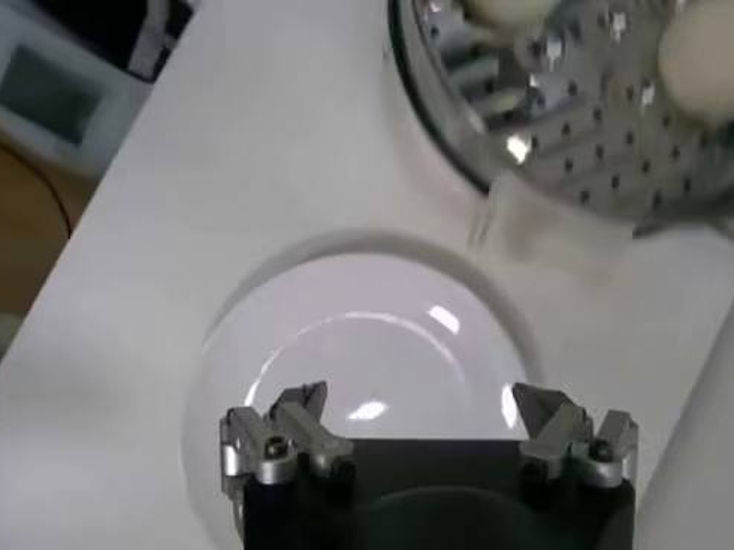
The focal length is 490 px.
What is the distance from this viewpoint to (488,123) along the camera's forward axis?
318 mm

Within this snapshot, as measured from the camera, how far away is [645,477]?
0.469 m

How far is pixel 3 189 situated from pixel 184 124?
2.904ft

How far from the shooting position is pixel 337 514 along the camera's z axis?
0.130 m

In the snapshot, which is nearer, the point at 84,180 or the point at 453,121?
the point at 453,121

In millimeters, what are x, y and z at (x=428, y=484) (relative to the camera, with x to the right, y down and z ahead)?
(18, 61, 141)

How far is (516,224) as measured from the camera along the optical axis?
0.464 metres

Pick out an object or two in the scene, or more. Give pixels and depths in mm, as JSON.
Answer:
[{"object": "plate", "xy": [364, 322], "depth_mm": 448}]

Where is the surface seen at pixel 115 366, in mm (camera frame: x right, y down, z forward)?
(-221, 81, 445)

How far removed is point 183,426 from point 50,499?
13.7 cm

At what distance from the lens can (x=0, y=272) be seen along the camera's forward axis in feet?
3.660

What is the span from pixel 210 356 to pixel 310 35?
305mm

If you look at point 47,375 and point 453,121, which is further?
point 47,375

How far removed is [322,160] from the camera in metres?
0.456

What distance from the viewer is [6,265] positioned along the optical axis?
1.115 metres

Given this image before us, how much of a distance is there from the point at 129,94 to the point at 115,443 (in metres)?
0.752

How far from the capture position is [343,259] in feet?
1.398

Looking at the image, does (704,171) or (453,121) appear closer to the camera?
(453,121)
